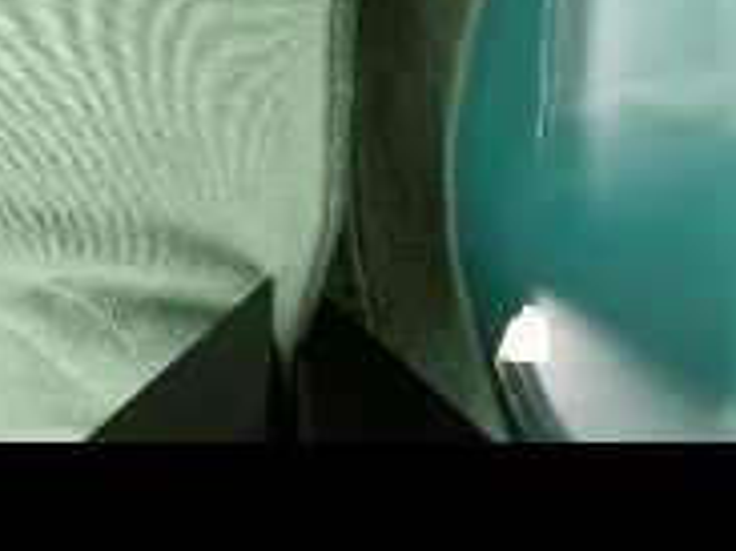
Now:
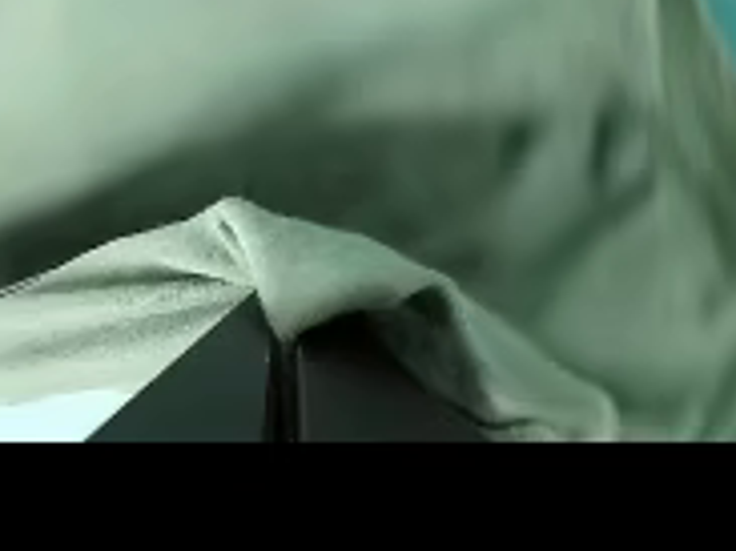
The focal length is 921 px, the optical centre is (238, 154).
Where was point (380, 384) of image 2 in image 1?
on the gripper
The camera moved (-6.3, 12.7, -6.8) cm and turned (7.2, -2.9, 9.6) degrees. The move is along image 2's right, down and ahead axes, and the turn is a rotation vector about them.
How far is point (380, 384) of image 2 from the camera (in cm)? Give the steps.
Same point in image 1: it moves with the camera, so can't triangulate
Depth by eye ~ 12.0 cm
